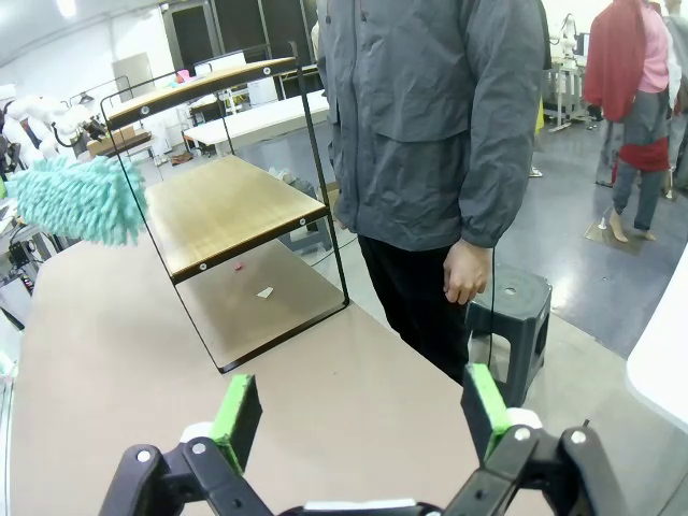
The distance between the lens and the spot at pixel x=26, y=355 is 0.566 meters.
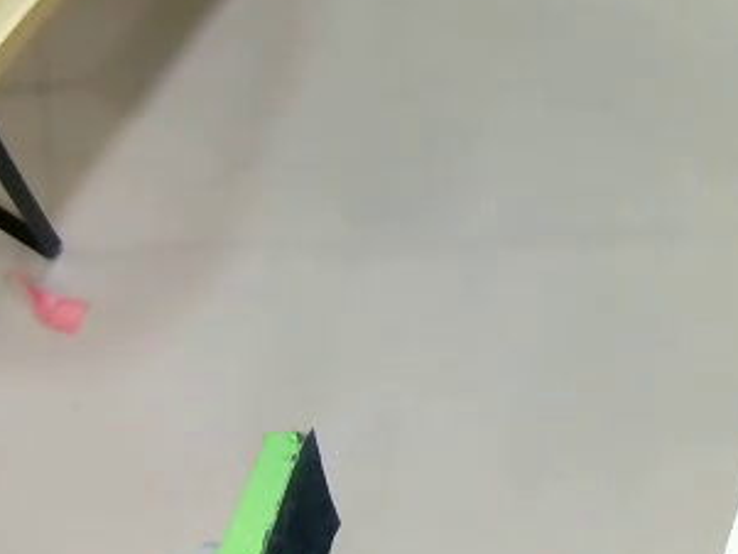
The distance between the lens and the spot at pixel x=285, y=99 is 0.522 meters.
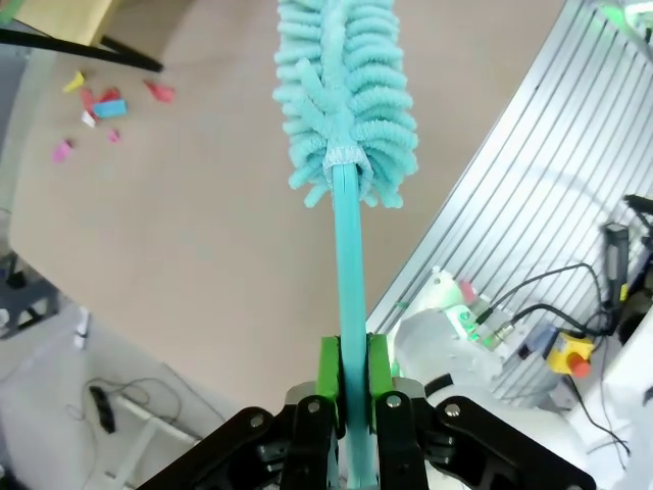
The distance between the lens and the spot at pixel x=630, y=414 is 0.520 meters.
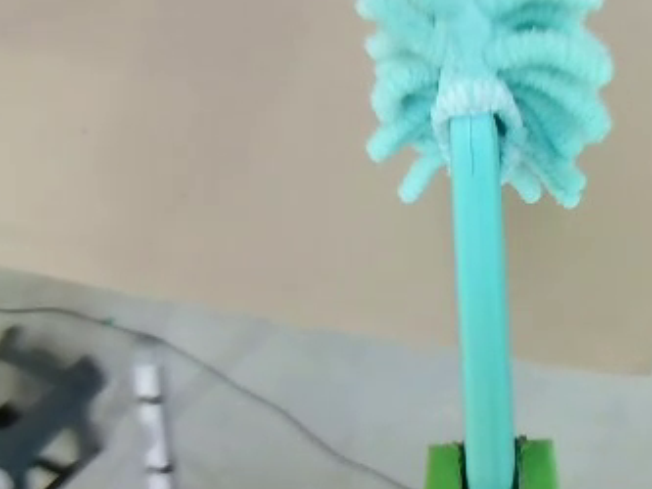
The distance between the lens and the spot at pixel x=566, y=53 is 0.131 meters.
